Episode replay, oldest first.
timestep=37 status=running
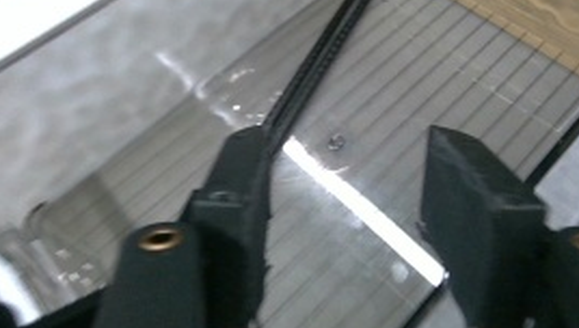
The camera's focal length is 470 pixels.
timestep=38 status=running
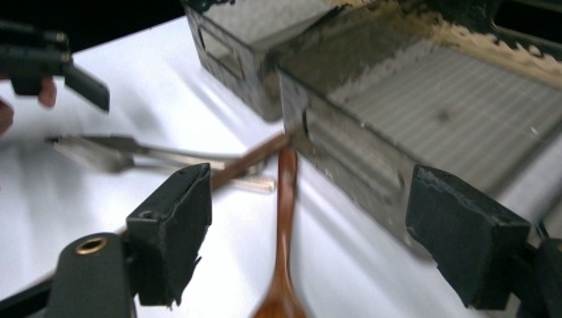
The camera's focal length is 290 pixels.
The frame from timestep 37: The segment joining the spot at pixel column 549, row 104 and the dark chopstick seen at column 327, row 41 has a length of 11.3 cm.
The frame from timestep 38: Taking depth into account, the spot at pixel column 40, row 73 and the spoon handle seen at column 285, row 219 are 21.7 cm apart.
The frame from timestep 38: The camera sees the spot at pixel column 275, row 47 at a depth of 22.2 cm.
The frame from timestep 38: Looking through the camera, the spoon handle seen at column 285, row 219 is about 19.7 cm away.
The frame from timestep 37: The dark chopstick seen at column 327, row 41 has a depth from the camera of 24.5 cm.
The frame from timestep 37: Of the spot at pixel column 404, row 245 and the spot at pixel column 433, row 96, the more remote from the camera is the spot at pixel column 433, row 96.
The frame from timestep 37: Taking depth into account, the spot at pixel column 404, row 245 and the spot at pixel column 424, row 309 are 2.6 cm apart.
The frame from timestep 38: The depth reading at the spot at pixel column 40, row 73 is 21.9 cm.
